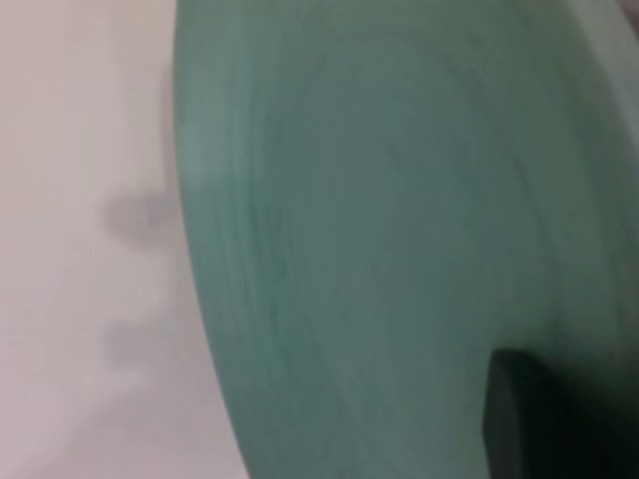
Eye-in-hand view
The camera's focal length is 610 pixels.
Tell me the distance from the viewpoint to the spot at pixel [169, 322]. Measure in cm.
35.7 centimetres.
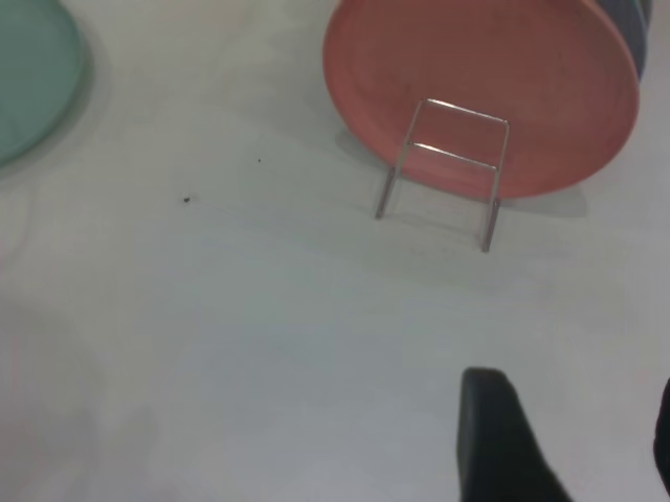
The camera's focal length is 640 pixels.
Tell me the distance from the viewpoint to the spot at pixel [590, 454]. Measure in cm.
41.6 centimetres.
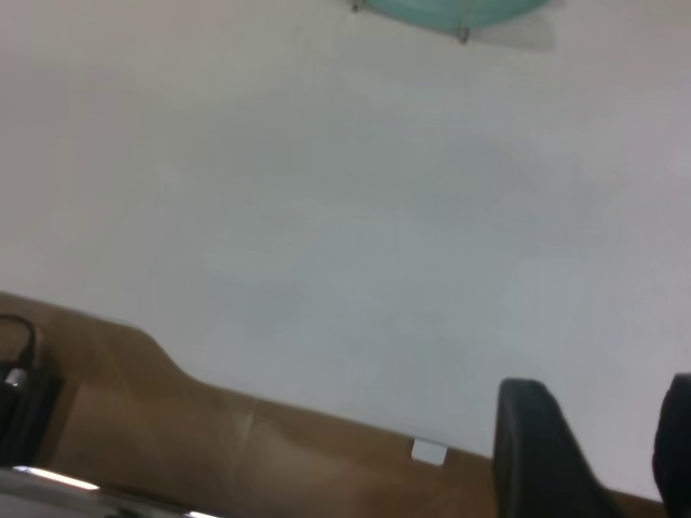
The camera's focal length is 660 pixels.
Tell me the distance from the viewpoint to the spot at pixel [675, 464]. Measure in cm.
12.1 centimetres.
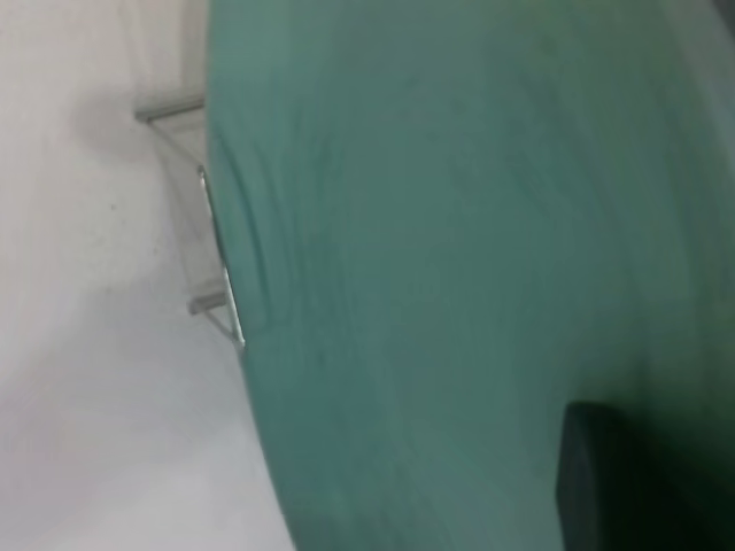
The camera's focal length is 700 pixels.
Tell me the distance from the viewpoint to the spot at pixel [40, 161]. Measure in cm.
29.1 centimetres.
